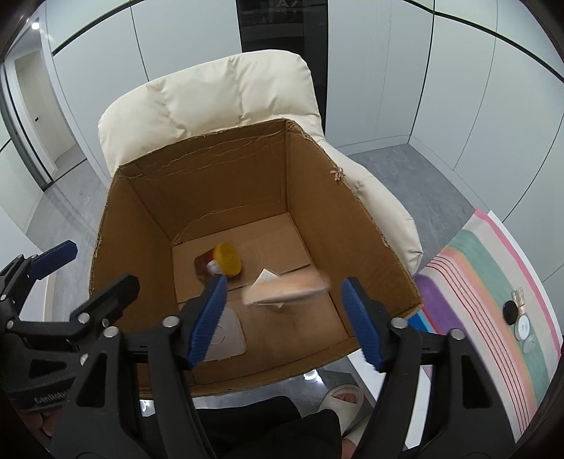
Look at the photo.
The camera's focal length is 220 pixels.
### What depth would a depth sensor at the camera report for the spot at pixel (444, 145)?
approx. 104.3 centimeters

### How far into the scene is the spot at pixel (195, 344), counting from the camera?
approx. 6.7 centimeters

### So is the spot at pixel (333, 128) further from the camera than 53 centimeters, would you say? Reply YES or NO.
YES

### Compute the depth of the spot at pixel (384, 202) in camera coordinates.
approx. 32.8 centimeters

